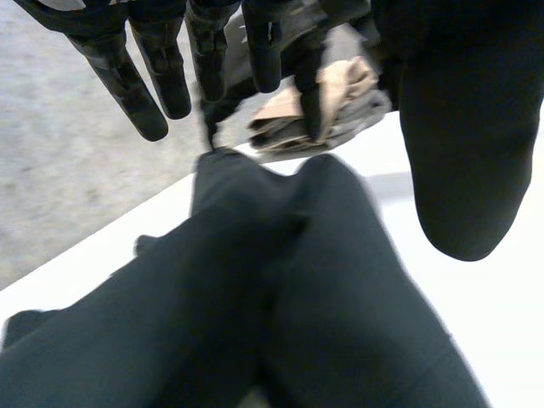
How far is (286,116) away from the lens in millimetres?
583
